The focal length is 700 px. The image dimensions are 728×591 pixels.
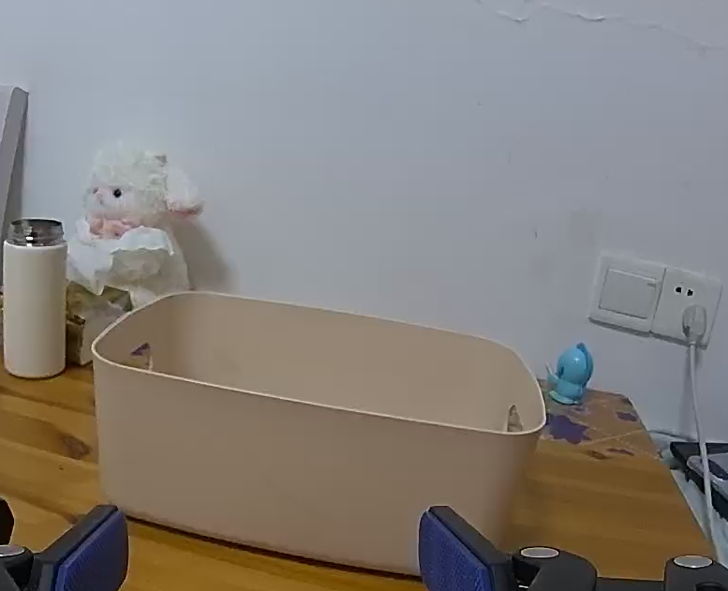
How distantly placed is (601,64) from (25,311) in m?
0.709

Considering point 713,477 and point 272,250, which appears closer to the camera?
point 713,477

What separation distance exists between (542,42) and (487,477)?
591mm

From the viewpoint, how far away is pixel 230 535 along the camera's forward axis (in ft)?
1.409

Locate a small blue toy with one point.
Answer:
(569, 374)

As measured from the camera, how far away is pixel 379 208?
2.842 feet

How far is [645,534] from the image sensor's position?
535 millimetres

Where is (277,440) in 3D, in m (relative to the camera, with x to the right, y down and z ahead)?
(-0.050, 0.085, 0.401)

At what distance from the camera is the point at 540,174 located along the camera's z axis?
2.738 feet

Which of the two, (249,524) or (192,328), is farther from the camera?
(192,328)

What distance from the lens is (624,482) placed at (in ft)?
2.039

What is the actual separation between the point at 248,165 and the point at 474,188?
283 mm

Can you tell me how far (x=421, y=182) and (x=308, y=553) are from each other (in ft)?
1.750

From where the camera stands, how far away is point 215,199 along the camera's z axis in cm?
88.6

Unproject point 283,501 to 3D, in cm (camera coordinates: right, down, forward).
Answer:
(-4.8, 12.6, 41.5)

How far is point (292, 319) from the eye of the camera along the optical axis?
595 millimetres

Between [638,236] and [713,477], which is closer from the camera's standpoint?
[713,477]

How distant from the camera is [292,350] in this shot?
23.59 inches
